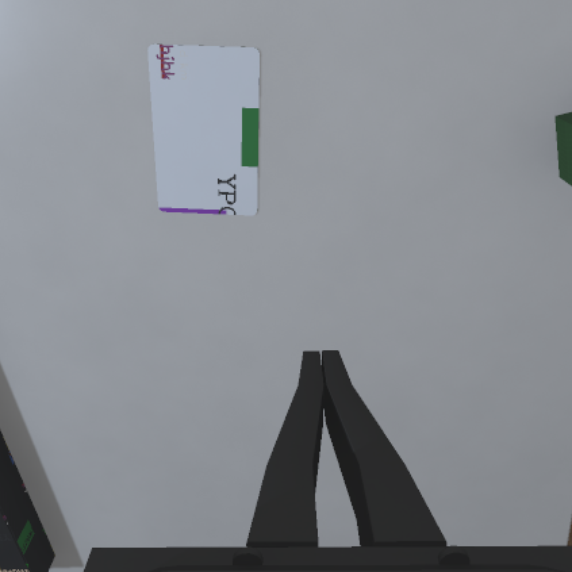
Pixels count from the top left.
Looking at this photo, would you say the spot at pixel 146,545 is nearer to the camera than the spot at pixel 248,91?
nope
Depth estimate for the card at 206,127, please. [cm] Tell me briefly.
Estimated at 27.3 cm.
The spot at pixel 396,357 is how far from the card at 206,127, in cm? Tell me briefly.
Just about 17.7 cm.
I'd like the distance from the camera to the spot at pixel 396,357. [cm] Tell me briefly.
That's 33.9 cm.
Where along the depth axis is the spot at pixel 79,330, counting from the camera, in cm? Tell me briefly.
The spot at pixel 79,330 sits about 33.7 cm away.
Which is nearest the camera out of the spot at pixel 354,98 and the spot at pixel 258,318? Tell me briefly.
The spot at pixel 354,98 is nearer.
